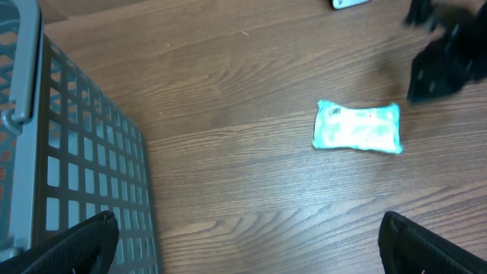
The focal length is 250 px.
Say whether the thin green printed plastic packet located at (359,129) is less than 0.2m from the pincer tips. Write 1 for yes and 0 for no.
0
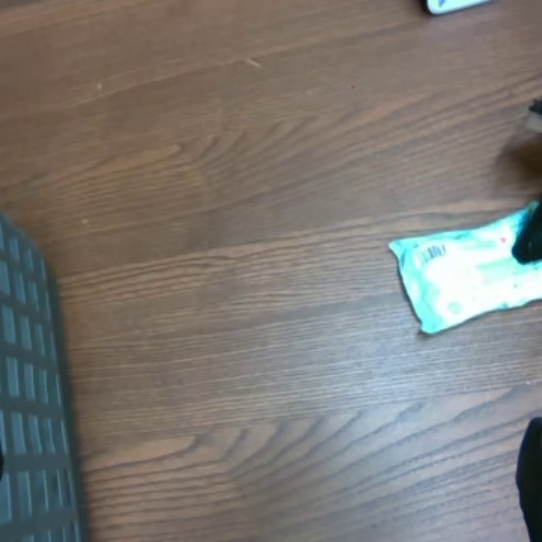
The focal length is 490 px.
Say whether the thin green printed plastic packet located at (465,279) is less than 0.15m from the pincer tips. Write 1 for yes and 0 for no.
0
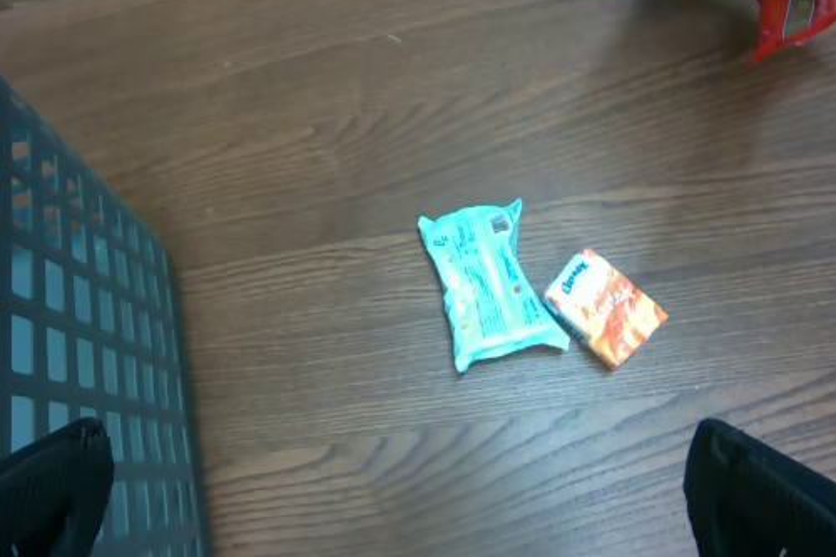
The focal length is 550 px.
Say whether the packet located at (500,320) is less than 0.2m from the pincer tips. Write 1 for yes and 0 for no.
0
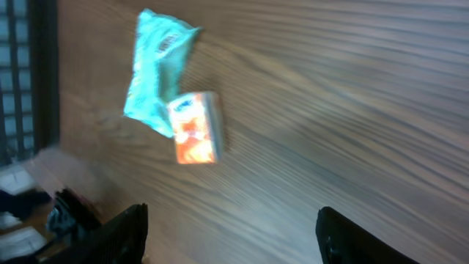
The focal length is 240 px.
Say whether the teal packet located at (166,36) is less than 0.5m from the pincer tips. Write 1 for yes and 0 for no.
1
